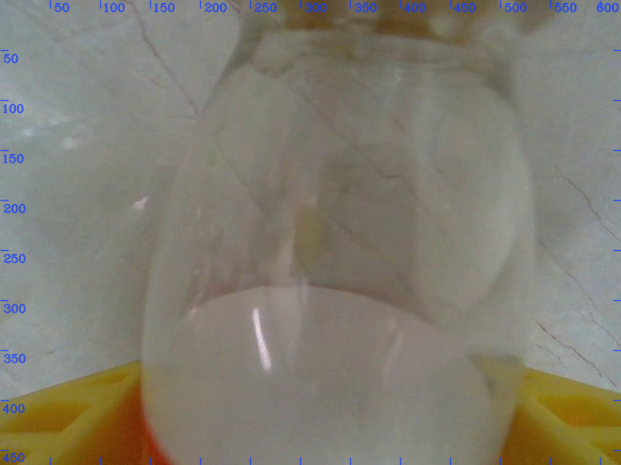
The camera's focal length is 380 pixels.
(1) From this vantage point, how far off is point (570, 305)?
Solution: Point (570, 305) lies at roughly 95 mm from the camera.
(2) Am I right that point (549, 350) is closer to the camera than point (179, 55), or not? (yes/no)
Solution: No
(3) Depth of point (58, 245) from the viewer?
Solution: In this image, the depth of point (58, 245) is roughly 88 mm.
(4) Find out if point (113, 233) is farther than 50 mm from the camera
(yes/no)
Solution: Yes
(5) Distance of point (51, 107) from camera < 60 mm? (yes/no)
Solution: No
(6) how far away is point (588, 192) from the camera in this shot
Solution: Looking through the camera, point (588, 192) is about 82 mm away.
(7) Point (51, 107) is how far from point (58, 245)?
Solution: Between point (58, 245) and point (51, 107), the distance is 32 mm.
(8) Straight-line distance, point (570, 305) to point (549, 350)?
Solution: Taking depth into account, point (570, 305) and point (549, 350) are 14 mm apart.
